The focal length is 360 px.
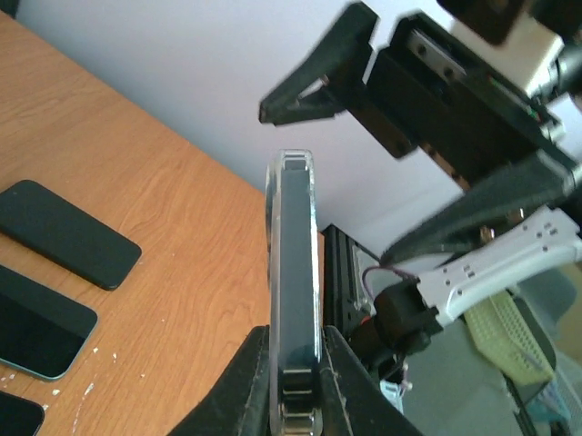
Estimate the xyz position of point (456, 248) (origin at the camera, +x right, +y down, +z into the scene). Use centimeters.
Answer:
(8.0, 1.4, 16.9)

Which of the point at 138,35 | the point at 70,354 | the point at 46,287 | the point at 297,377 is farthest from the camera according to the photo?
the point at 138,35

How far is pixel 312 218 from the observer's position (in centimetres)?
8.6

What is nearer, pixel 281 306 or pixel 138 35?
pixel 281 306

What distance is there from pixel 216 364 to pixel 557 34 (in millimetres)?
391

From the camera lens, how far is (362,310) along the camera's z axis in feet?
2.076

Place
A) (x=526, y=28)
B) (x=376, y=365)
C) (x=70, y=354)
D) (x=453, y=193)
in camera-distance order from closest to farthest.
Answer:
(x=526, y=28) < (x=70, y=354) < (x=376, y=365) < (x=453, y=193)

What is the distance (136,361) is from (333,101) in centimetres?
30.0

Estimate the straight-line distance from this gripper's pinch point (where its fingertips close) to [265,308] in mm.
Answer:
416

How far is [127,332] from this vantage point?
1.157ft

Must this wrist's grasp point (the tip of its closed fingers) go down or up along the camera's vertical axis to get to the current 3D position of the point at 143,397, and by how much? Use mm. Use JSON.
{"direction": "down", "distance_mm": 129}

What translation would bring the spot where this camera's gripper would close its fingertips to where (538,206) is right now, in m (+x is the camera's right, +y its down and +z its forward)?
(0.105, -0.040, 0.054)

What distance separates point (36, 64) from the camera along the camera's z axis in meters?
0.532

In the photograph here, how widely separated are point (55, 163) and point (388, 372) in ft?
1.811

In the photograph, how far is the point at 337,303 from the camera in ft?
1.980

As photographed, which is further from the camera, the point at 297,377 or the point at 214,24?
the point at 214,24

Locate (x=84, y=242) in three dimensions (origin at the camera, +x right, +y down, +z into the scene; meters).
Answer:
(-0.220, 0.025, 0.381)

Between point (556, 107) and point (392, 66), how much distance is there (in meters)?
0.618

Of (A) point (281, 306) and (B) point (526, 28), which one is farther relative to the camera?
(B) point (526, 28)

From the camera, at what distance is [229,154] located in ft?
2.404

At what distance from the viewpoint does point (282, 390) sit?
0.227 ft

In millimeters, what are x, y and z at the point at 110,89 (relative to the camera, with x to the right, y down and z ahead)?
(-307, -224, 610)

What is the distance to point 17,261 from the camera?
33.1 centimetres

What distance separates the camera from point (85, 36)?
62.9cm

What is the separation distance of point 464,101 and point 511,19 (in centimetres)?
4.0

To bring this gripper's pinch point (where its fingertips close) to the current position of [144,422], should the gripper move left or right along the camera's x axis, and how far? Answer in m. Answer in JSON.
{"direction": "left", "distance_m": 0.128}

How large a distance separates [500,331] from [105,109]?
3.047 ft
